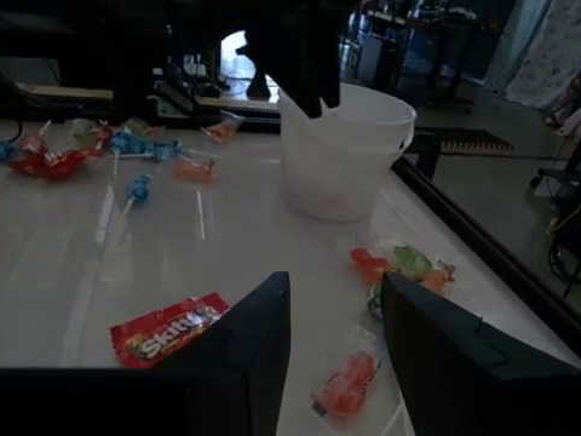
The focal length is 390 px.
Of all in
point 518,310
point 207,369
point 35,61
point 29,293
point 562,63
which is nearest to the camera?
point 207,369

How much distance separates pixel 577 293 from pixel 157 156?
196.8 centimetres

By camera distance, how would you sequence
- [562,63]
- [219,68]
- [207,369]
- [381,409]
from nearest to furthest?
[207,369] < [381,409] < [219,68] < [562,63]

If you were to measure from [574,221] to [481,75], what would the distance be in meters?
3.71

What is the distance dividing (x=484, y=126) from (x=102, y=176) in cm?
402.7

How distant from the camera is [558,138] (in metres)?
3.75

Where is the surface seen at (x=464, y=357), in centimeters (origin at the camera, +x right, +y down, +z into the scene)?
(2.8, 2.2, 6.1)

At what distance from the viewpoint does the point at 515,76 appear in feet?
15.64

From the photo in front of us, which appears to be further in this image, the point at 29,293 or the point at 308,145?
the point at 308,145

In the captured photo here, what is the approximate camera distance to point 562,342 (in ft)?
1.01

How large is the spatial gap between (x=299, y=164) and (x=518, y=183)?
2904 millimetres

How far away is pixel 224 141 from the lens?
56.8cm

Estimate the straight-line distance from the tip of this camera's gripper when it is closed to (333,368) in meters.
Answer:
0.17

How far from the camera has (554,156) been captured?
3.29 meters

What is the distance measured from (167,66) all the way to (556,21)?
5247 millimetres

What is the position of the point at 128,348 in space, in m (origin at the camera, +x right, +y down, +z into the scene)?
(-0.102, 0.082, 0.251)

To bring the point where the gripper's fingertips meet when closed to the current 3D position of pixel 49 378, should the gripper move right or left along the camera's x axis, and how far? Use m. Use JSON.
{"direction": "left", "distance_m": 0.035}

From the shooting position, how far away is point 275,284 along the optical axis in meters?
0.10

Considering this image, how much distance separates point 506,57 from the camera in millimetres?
4855

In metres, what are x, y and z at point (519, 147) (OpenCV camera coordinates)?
(2.018, -0.623, 3.384)

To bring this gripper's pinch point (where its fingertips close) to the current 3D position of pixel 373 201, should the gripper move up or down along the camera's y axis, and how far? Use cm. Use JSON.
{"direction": "up", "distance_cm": 3.7}

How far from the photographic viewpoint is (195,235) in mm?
367

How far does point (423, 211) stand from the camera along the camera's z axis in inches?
18.61

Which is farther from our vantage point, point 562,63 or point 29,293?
point 562,63

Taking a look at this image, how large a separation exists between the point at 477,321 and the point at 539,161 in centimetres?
378.1

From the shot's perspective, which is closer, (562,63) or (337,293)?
(337,293)

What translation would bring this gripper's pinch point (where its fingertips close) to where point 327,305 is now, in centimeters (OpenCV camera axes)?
(1.5, 5.0, 20.2)
